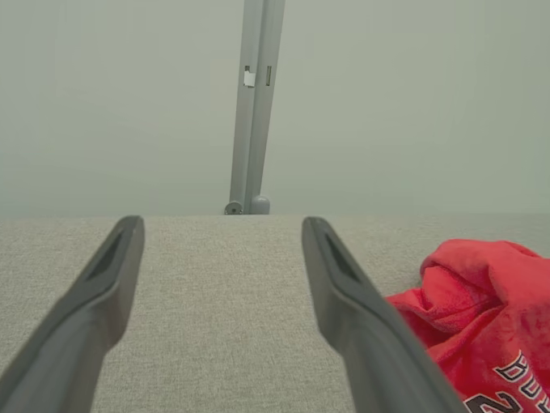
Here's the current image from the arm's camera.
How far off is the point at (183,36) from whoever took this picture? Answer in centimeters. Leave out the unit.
63.5
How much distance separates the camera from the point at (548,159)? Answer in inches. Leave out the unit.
38.7
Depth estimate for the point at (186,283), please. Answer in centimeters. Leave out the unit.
33.6
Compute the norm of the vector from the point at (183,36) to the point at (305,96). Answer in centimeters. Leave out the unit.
25.2
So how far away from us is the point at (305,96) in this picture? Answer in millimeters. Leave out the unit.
760
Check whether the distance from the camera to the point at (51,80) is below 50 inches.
Yes
